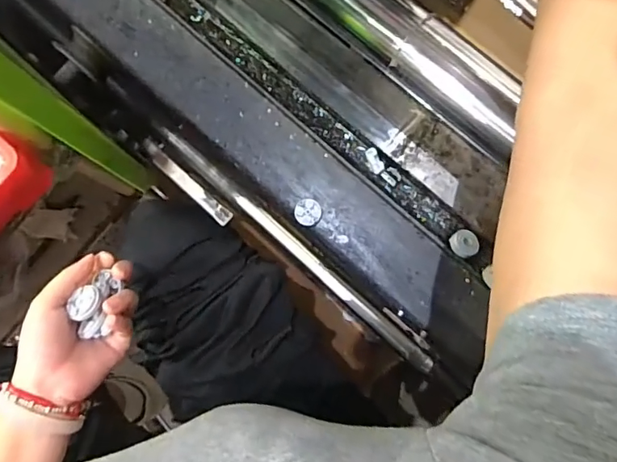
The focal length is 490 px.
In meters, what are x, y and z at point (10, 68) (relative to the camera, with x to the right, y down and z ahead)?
(-0.187, -0.102, 0.305)

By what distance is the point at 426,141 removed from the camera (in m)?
0.539

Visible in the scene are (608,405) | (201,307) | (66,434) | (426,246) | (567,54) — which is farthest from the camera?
(426,246)

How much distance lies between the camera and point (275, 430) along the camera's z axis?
0.284 meters

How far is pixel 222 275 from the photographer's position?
0.505 m

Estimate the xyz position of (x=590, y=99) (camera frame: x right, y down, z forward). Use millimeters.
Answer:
(139, -65, 241)

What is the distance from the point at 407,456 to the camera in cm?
20.9

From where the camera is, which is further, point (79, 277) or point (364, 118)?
point (364, 118)

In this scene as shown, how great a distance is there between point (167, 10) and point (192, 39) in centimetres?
5.1

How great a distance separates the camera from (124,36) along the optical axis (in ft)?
1.931

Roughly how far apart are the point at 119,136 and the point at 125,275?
12.8cm

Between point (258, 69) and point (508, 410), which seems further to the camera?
point (258, 69)

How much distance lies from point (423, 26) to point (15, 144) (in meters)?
0.429

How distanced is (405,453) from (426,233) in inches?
13.86

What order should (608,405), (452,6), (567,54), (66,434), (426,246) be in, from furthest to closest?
(452,6) > (426,246) > (66,434) > (567,54) > (608,405)

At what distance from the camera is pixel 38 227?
2.710 feet

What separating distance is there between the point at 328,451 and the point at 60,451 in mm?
263

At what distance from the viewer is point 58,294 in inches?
15.73

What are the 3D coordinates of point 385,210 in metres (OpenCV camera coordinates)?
(0.086, -0.023, 0.547)

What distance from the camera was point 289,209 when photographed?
55.6 cm

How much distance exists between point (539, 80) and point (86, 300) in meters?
0.368

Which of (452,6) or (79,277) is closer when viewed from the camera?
(79,277)

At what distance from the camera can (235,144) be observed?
0.567 meters
